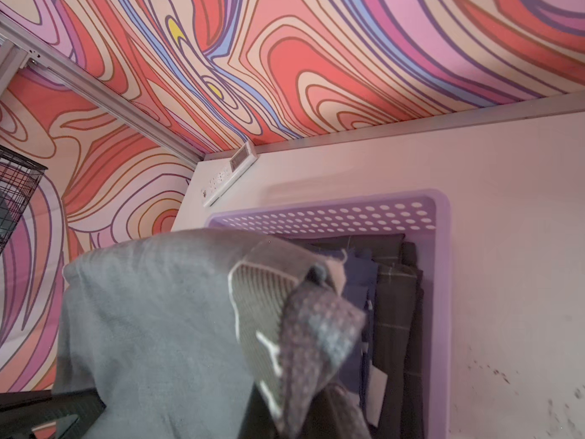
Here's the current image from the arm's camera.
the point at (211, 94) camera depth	50.8 centimeters.
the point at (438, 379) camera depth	18.8 centimeters.
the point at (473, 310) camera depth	25.8 centimeters.
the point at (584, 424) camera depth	19.5 centimeters.
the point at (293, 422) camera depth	6.7 centimeters.
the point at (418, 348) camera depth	25.7 centimeters.
